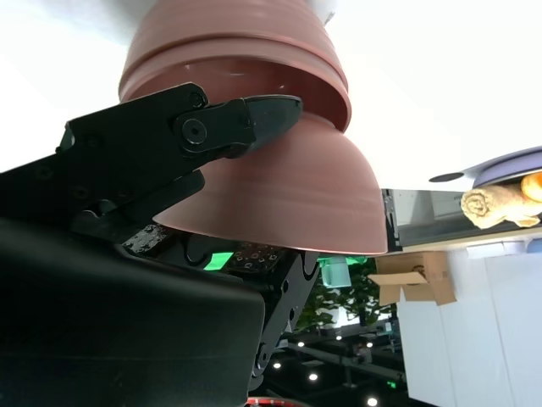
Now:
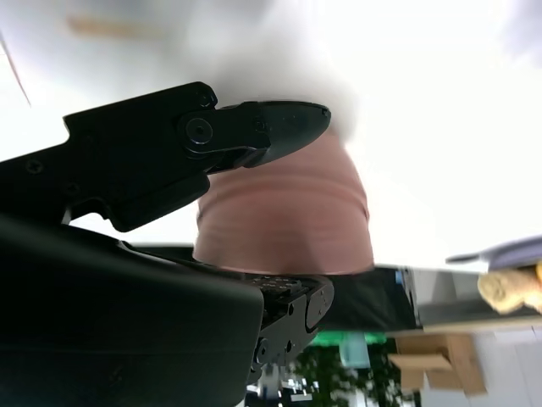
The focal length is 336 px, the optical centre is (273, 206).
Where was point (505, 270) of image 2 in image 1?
[489, 187]
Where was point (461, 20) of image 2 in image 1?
out of view
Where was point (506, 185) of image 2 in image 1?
[507, 86]
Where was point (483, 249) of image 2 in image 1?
[470, 167]
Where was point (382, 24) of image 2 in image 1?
out of view
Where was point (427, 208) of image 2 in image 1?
[415, 119]
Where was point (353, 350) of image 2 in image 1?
[335, 273]
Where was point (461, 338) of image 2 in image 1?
[436, 254]
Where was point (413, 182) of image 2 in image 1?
[402, 86]
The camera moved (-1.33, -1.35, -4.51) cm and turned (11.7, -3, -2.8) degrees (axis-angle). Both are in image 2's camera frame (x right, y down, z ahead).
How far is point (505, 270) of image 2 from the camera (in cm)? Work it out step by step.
Match in image 1: (489, 187)
Lens distortion: small
With the camera's turn undone = (489, 187) rotated by (-11.7, 3, 2.8) degrees = (517, 268)
Parallax in x = 517 - 505 = 12 px
Pixels from centre = 517 - 273 = 244 px
Depth = (focal length × move right - pixels from centre × move ahead) / parallax = (336 × (-1.33) - 244 × (-4.51)) / 12 = (-446.88 - (-1100.44)) / 12 = 653.56 / 12 = 54.5 cm
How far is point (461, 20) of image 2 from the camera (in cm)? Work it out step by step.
Match in image 1: out of view, so can't triangulate
Estimated depth ≈ 17.0 cm
